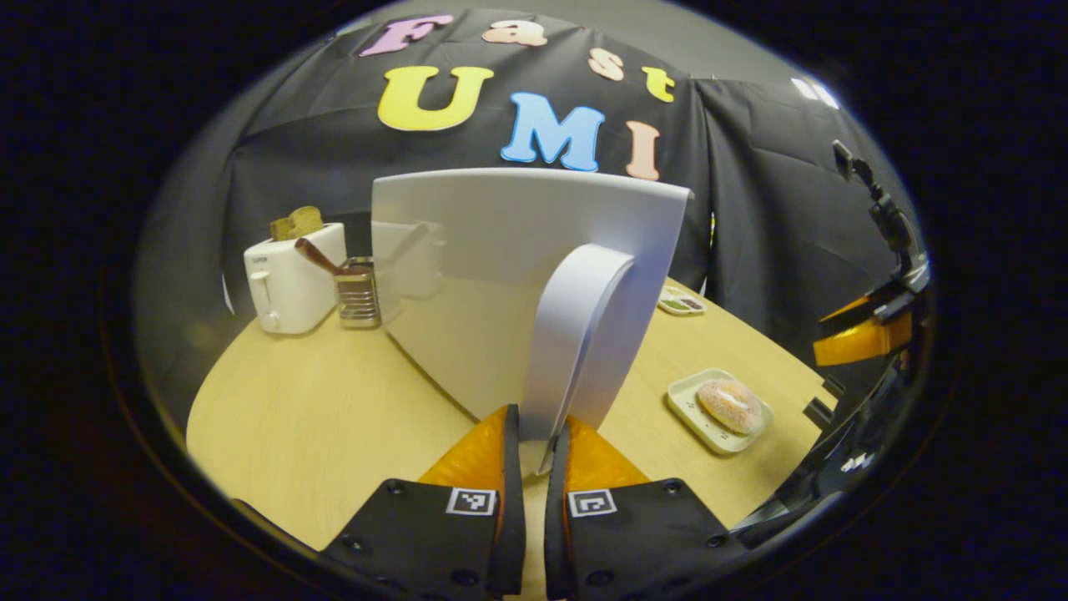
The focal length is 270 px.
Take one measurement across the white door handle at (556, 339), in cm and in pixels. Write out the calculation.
Real span ≈ 2.1 cm
Opposite edges: (533, 329), (586, 352)
Apparent span = sqrt((586 - 533)^2 + (352 - 329)^2) = 58 px
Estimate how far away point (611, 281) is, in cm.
9.0
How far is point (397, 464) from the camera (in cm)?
18.9
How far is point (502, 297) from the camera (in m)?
0.15
